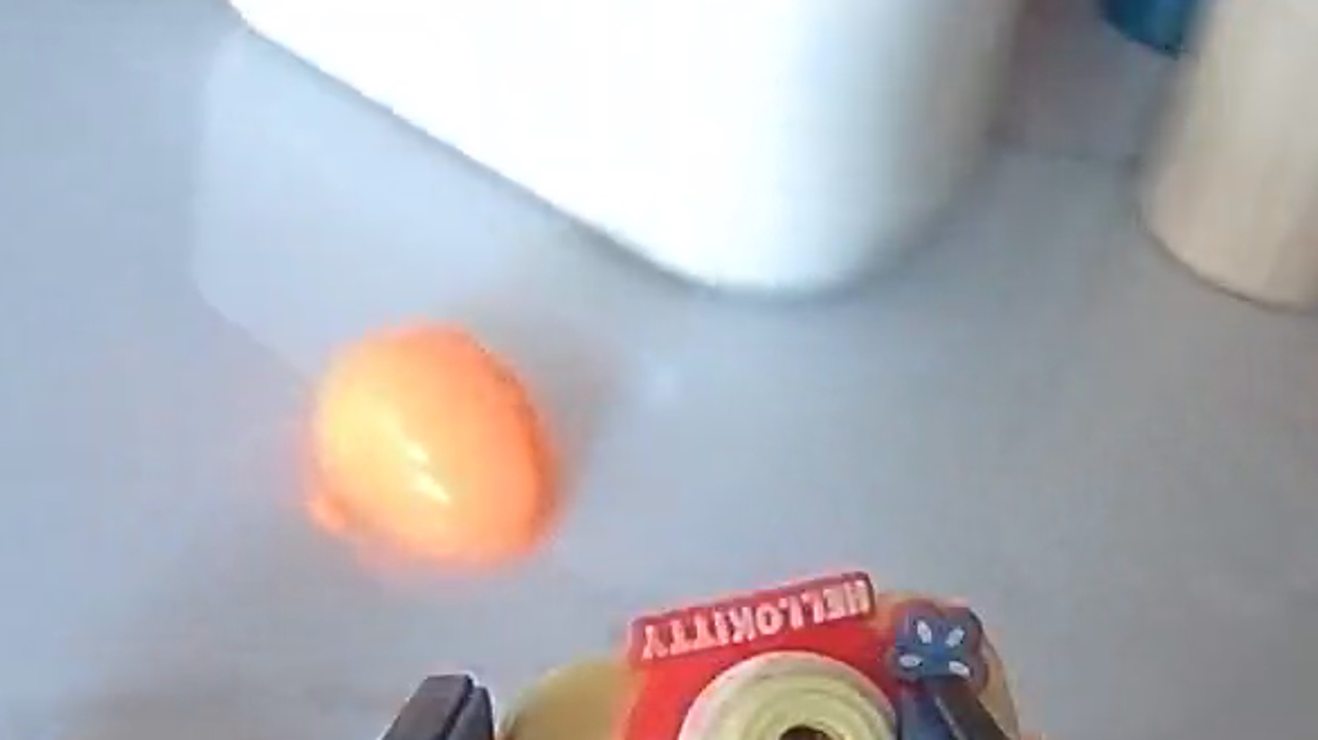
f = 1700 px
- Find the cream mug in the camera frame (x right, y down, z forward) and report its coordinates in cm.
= (17.7, -7.1, 45.8)
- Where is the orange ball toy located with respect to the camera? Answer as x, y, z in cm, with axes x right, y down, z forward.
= (-5.1, 3.3, 33.5)
